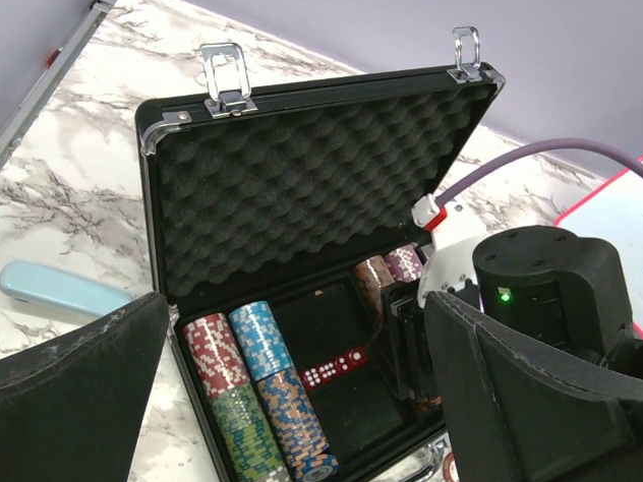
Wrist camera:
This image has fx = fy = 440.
<question>Estimate the camera's range to point [639, 242]. Report lengths in centimeters. Format: JSON</question>
<answer>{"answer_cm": 59.4}</answer>
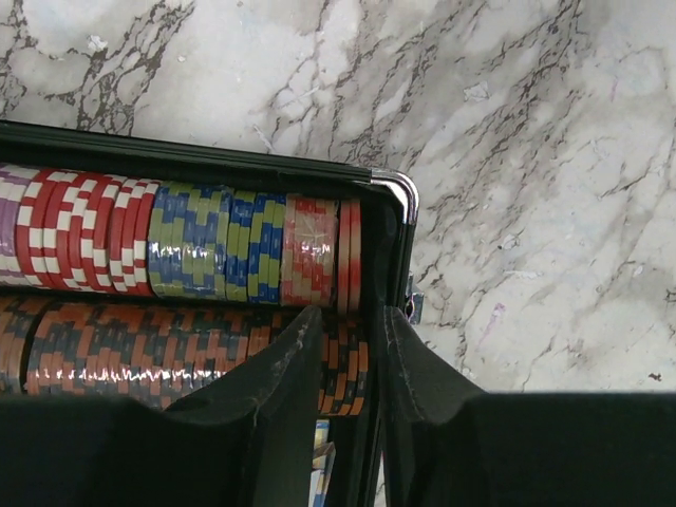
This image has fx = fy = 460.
<question>Estimate the camera's range to point [82, 252]. Report lengths in centimeters. Format: JSON</question>
<answer>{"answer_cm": 14.3}</answer>
